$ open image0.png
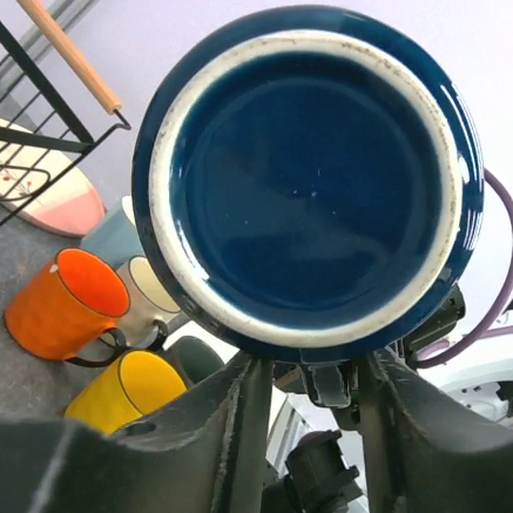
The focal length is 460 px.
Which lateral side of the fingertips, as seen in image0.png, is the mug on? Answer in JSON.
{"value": "left"}

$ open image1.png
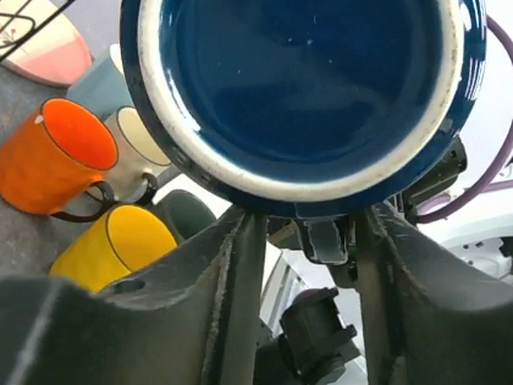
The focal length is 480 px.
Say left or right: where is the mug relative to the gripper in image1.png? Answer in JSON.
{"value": "left"}

